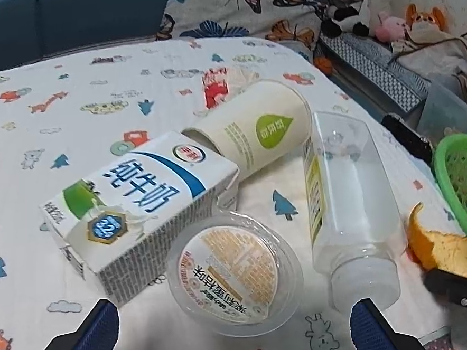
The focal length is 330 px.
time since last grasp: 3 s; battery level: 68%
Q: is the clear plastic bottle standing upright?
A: no, it's lying down
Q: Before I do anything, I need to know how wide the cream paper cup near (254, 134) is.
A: It's about 0.055 m across.
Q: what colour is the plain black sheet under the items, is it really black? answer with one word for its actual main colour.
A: white
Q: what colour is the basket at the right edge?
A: the basket at the right edge is green.
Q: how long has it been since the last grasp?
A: it has been 3 s since the last grasp.
